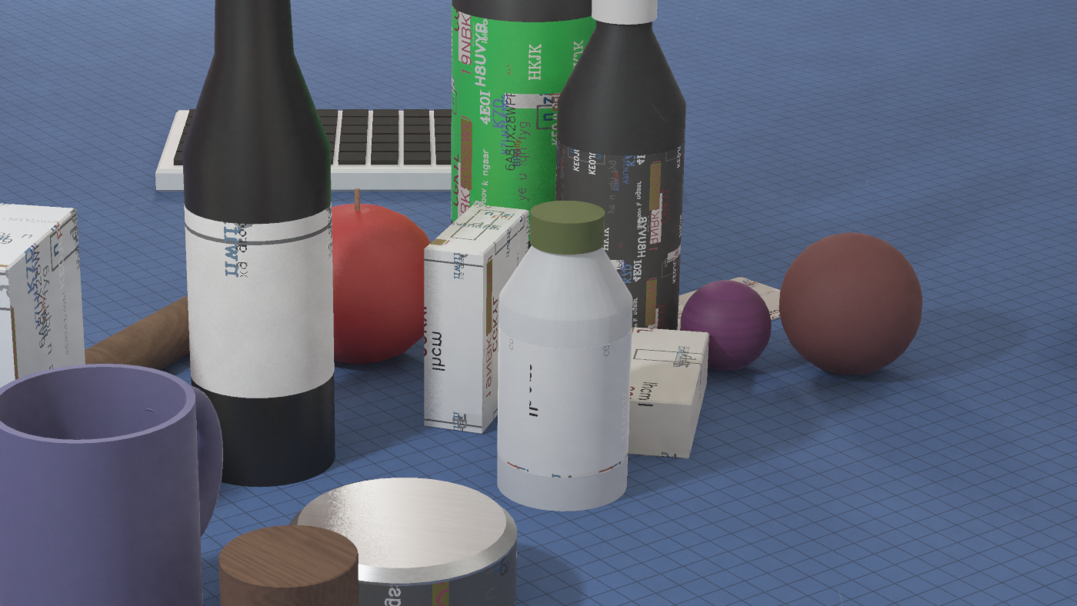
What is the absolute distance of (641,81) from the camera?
1.061 metres

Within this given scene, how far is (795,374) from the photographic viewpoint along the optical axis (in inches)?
43.20

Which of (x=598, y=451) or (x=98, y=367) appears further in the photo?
(x=598, y=451)

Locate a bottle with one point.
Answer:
(564, 366)

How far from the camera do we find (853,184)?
138.2cm

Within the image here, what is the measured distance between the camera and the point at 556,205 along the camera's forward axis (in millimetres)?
943

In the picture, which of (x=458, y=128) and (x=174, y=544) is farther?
(x=458, y=128)

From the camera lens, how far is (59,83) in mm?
1572

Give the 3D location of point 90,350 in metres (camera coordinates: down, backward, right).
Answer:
(0.021, -1.042, -0.200)

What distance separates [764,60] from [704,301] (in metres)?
0.612

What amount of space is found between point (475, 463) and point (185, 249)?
320 mm

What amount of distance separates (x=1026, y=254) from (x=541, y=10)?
0.326m

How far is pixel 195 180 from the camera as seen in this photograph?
0.933 metres

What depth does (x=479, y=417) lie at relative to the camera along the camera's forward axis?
1021 millimetres

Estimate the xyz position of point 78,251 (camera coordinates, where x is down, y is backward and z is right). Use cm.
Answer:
(-2.0, -91.3, -18.0)

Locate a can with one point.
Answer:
(422,541)

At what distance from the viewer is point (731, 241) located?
127.9 centimetres

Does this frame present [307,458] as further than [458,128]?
No

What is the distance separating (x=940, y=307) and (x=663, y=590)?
355 mm
